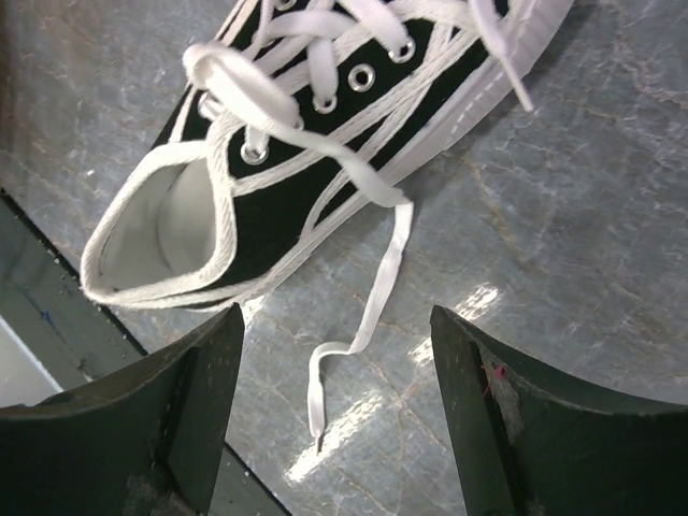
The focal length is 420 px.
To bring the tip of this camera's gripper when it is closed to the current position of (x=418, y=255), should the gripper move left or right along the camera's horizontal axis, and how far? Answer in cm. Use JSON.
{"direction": "right", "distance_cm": 3.9}

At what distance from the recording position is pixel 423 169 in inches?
7.53

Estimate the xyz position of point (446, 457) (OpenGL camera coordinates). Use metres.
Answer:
(0.057, -0.107, -0.226)

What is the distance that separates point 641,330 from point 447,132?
113mm

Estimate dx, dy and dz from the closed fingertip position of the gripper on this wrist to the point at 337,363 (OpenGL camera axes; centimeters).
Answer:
(-0.1, -4.0, -9.3)

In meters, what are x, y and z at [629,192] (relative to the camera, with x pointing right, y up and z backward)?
(0.110, 0.025, -0.159)

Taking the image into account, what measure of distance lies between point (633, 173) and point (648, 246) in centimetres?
2.9

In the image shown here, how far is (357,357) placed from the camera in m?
0.23

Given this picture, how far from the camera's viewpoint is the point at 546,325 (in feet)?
0.61

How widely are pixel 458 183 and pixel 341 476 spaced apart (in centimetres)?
19.5

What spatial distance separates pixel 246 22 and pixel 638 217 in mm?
162

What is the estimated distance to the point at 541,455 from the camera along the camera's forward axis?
0.07 m

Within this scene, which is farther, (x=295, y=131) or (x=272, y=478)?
(x=272, y=478)

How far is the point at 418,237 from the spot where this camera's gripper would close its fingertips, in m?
0.07

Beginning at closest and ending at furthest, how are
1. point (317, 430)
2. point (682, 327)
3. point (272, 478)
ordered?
point (682, 327) < point (317, 430) < point (272, 478)

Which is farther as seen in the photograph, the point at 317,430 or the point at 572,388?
the point at 317,430

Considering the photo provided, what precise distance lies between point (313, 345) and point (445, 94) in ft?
0.52

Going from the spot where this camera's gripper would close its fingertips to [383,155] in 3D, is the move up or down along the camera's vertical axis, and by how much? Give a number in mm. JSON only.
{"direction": "up", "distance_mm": 58}

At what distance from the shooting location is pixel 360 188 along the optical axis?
0.16 metres

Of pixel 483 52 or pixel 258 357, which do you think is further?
pixel 258 357

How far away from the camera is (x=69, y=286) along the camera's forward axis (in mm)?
337

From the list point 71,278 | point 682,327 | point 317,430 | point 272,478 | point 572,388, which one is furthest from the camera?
point 71,278

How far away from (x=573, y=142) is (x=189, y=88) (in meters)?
0.15

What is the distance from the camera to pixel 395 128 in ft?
0.48

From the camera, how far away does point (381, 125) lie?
14.7 centimetres

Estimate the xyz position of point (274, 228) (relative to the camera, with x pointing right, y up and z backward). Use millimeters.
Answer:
(-26, 12, -161)

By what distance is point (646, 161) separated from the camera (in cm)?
15.4
